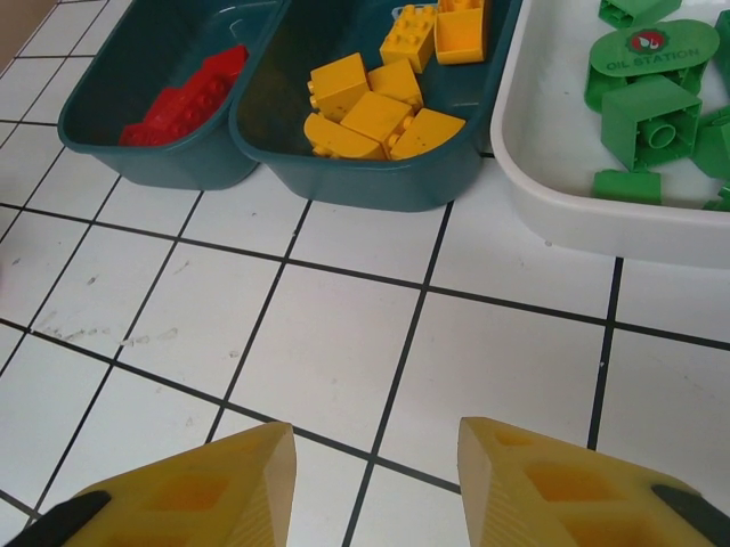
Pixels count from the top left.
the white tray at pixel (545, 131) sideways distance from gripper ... right 0.111 m
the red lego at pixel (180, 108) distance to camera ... 0.334 m
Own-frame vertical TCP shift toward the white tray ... up
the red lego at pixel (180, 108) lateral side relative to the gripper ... left
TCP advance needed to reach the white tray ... 0.226 m
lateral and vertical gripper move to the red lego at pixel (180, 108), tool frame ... left 0.140 m, up 0.037 m
